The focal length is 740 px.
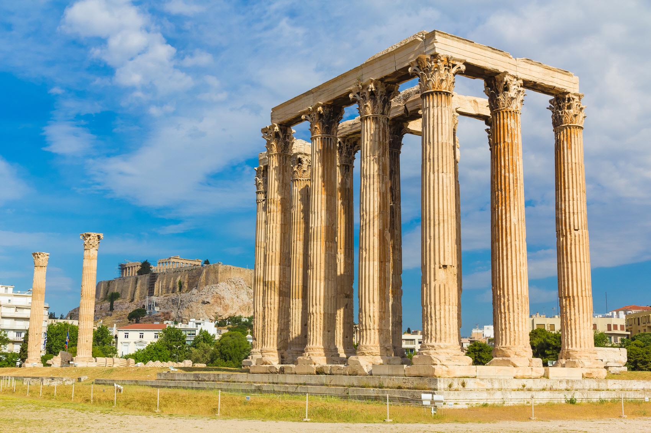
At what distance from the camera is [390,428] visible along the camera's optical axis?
2244 cm

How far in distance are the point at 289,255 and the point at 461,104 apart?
13768mm

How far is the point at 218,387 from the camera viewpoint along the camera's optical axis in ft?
130

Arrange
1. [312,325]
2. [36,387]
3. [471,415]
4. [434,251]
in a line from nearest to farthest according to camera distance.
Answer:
[471,415], [434,251], [312,325], [36,387]

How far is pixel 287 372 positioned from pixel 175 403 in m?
10.1

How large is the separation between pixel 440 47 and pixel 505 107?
14.6 feet

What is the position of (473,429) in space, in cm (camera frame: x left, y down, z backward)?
(-430, 622, -2161)

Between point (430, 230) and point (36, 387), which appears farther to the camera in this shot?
point (36, 387)

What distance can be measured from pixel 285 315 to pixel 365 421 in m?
20.3

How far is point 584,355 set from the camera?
3584cm

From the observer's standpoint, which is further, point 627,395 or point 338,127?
point 338,127

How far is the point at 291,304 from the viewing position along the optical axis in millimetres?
42625

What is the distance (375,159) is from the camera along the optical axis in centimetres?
3678

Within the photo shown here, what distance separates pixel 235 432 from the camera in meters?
21.7

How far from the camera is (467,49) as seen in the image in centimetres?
3453

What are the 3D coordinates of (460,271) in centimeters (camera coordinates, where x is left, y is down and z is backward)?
(-750, 303, -4109)

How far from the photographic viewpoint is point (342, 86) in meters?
40.5

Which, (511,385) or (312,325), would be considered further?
(312,325)

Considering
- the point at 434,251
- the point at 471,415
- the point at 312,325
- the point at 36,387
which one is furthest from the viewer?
the point at 36,387

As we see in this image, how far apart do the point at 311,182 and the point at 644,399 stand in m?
19.8

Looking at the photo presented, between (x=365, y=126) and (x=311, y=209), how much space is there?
6.05 m

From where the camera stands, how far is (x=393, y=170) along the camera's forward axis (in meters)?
43.9

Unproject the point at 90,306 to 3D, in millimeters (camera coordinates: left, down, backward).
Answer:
(25068, 9618, -79250)
